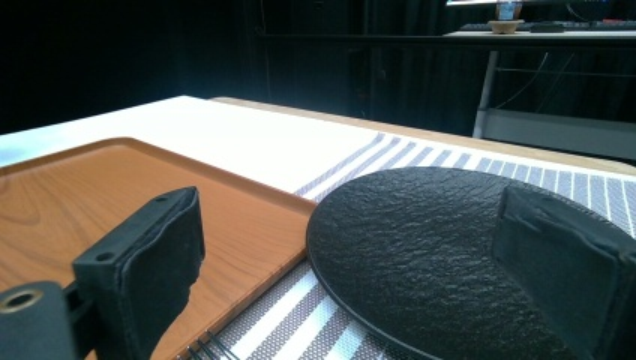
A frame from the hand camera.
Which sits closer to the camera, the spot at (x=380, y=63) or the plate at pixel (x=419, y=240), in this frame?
Pretty sure it's the plate at pixel (x=419, y=240).

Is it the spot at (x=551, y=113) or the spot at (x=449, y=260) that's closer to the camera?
The spot at (x=449, y=260) is the nearer one.

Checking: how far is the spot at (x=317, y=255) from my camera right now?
Depth: 20.6cm.

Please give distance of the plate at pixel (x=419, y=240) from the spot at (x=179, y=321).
About 16.6cm.

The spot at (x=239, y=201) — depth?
31.1cm from the camera.

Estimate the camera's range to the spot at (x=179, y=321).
It's 18.8cm away.

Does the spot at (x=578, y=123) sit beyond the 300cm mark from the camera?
no

